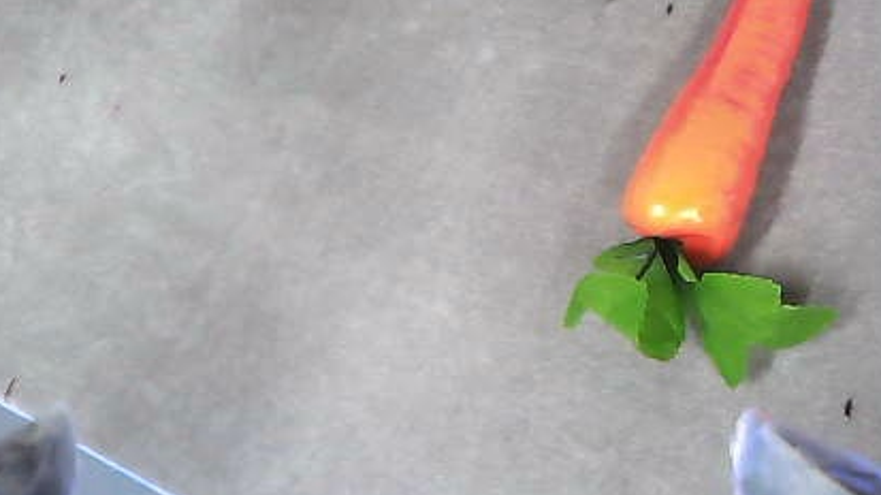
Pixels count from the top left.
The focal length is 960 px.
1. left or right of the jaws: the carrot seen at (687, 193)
right
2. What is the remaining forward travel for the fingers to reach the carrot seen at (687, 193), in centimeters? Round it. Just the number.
19
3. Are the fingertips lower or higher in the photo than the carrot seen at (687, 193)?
lower
